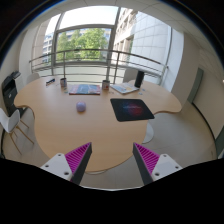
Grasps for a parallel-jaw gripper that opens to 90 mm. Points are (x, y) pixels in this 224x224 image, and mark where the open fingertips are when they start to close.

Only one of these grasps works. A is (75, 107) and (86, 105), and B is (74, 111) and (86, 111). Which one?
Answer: A

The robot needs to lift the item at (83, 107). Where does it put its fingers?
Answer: [[75, 108], [87, 107]]

